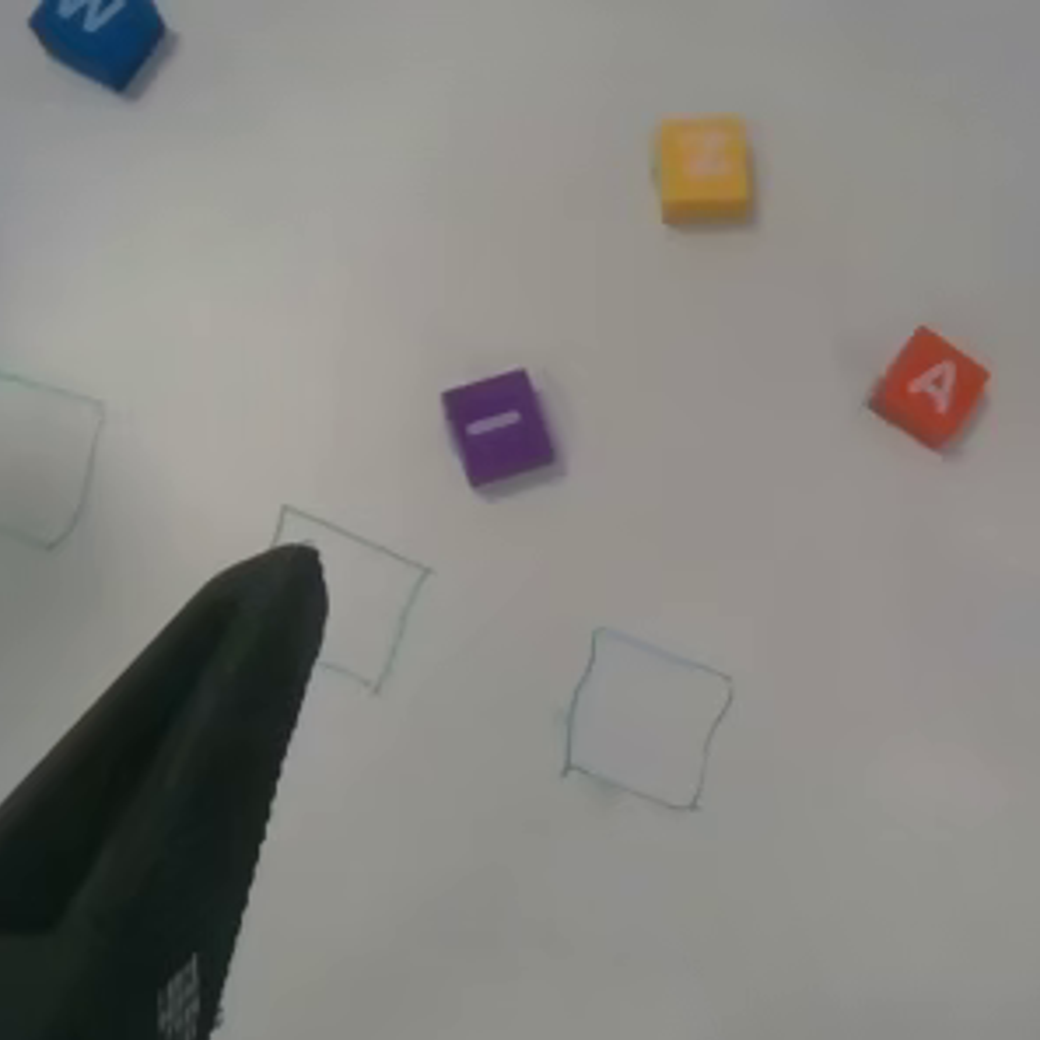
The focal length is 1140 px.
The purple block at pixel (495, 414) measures 3.0 centimeters across.
